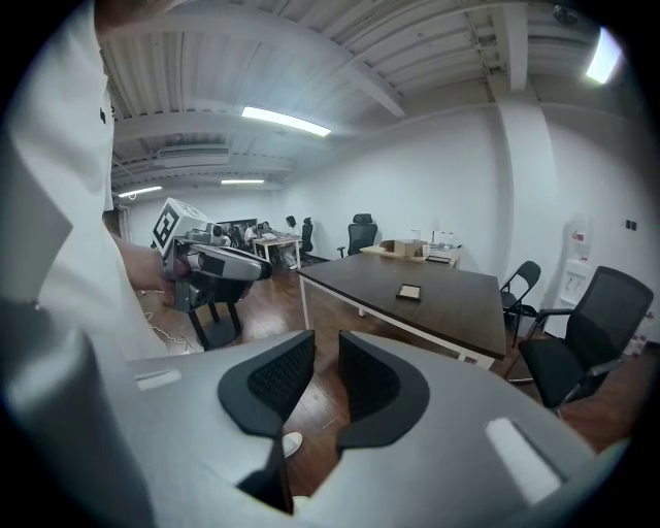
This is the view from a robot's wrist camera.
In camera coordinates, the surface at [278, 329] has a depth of 1.32 m.
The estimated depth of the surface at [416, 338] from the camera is 1.14 m.
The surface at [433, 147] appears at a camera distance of 1.46 m.
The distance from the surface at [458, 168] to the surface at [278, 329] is 2.57 m.
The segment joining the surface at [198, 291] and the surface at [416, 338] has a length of 1.45 m.
